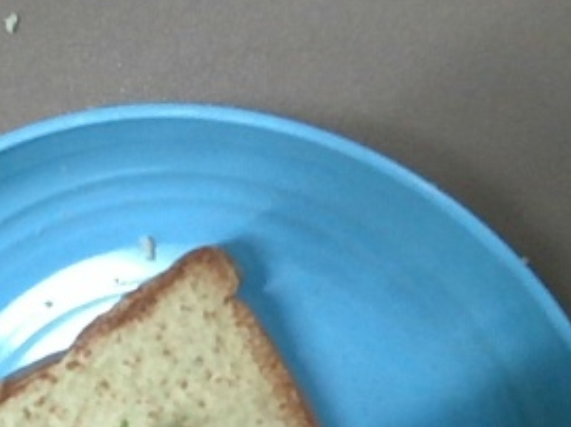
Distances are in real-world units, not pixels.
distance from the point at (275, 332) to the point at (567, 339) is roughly 63 millimeters
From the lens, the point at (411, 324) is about 185 millimeters away.
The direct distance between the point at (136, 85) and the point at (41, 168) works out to 32 millimeters.
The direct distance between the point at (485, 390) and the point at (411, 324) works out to 21 millimeters.
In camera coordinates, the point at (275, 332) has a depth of 192 millimeters.
